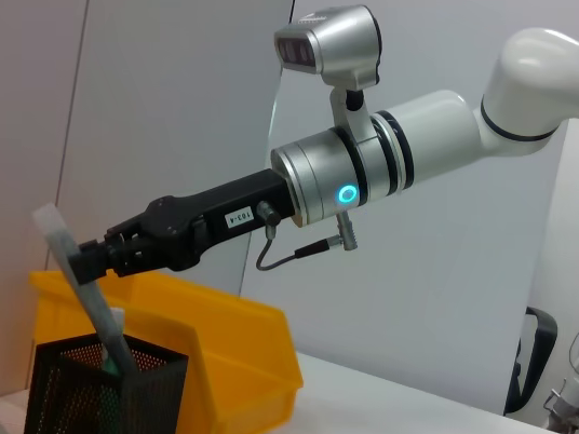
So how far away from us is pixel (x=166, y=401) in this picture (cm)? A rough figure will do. 44 centimetres
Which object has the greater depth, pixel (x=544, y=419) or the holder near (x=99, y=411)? pixel (x=544, y=419)
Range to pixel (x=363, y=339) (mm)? 931 millimetres
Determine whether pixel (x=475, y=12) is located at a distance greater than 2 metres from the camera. nope
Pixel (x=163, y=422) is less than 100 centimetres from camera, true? yep
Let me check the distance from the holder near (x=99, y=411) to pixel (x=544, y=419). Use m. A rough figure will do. 2.31 metres
